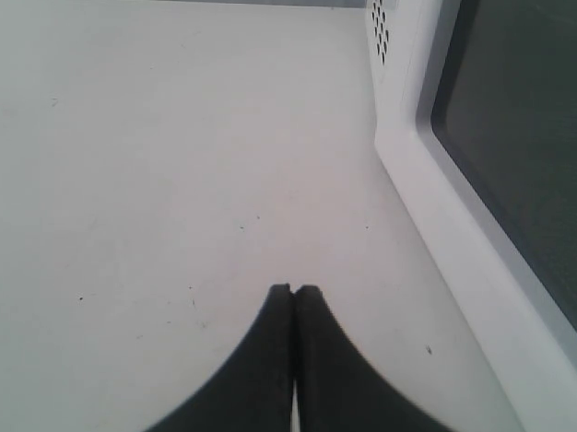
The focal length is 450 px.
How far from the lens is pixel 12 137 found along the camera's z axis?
15.31 inches

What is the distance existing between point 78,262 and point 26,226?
55 mm

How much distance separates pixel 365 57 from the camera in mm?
537

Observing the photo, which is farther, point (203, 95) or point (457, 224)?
point (203, 95)

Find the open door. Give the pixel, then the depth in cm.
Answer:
(512, 134), 22.2 cm

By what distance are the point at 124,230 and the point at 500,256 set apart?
0.234m

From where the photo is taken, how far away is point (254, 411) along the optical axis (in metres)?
0.066

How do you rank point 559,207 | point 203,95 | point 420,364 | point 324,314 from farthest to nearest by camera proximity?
1. point 203,95
2. point 420,364
3. point 559,207
4. point 324,314

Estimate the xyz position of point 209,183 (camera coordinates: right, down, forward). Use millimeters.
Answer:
(-62, -25, 355)

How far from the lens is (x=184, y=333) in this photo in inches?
10.11

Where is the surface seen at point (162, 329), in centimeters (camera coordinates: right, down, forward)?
(-7.0, 6.3, 25.9)

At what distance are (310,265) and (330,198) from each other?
0.071m

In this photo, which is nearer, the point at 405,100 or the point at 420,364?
the point at 420,364

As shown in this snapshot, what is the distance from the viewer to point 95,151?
38.0 centimetres

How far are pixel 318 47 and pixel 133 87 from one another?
0.755 feet

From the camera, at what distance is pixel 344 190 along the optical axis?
1.170 feet

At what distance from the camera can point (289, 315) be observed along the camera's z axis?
9.8cm

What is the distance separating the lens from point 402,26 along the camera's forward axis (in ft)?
1.051
